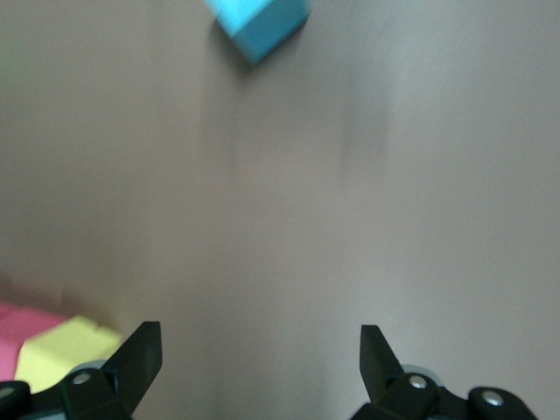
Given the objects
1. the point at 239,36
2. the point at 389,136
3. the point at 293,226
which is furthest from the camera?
the point at 293,226

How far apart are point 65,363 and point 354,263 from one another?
0.914ft

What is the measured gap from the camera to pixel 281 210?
12.24 inches

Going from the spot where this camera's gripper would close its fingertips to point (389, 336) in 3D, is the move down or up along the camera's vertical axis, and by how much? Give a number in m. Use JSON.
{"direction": "down", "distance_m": 0.048}

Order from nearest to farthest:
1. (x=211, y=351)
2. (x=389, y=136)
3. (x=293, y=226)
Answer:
(x=389, y=136) < (x=293, y=226) < (x=211, y=351)

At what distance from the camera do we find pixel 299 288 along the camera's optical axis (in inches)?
12.40

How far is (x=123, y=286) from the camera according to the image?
1.153 feet

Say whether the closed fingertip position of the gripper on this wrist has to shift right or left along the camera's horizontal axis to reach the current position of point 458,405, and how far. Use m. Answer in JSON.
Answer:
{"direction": "right", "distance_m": 0.063}

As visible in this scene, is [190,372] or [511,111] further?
[190,372]

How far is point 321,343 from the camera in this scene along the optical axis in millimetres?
316

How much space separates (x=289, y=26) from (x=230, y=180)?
0.465 feet

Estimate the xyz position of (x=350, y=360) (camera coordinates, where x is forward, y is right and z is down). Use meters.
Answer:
(0.313, 0.063, 0.136)

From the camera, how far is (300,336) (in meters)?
0.320

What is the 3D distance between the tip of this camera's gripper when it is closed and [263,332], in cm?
17.0

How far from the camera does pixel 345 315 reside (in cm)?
30.9

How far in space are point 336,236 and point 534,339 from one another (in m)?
0.185

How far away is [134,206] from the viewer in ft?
1.115

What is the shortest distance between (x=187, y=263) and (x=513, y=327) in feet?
0.973

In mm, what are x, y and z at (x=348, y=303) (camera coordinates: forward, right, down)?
(308, 60, 81)

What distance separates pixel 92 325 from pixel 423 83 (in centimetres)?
40.5

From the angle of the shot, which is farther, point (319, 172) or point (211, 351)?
point (211, 351)

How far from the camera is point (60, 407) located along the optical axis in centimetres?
9.6

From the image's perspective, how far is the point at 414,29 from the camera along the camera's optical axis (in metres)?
0.276

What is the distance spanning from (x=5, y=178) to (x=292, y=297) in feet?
1.101

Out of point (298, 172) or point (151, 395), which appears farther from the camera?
point (151, 395)

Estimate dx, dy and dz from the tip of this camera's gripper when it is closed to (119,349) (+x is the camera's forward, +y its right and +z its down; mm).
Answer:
(-41, -50, -12)

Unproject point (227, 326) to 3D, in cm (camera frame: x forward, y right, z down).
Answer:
(33.3, -5.5, 11.1)
